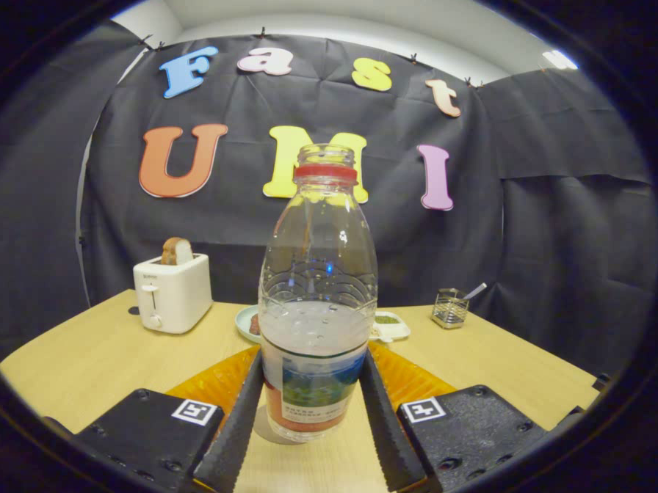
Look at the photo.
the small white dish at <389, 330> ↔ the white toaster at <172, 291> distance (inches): 20.1
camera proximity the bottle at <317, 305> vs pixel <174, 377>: bottle at <317, 305>
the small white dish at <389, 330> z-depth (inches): 21.1
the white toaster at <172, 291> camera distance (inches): 16.0
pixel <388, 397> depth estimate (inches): 3.1
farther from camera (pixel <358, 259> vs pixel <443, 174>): pixel <443, 174>
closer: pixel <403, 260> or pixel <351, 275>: pixel <351, 275>
